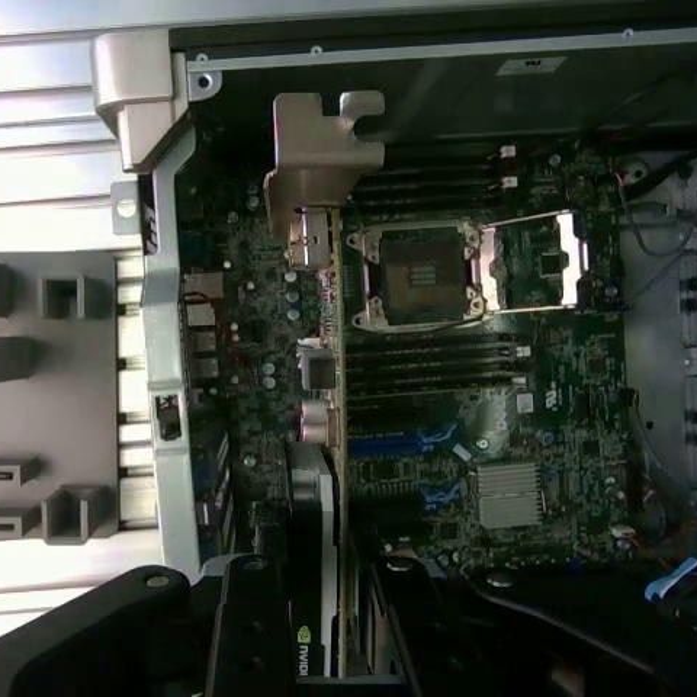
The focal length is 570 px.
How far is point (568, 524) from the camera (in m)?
0.41
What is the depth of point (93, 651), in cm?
8.4
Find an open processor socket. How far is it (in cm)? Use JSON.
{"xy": [421, 276], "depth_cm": 39.6}
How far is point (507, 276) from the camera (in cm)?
40.0
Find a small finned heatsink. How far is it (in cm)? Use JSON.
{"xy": [508, 494], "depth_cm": 40.1}
